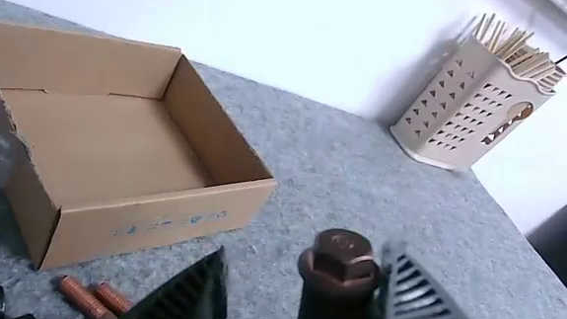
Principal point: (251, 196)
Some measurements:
Q: camera frame is x right, y down, z forward. where is the copper-coloured hex-head bolt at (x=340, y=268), in m?
A: (0.023, 0.018, 0.114)
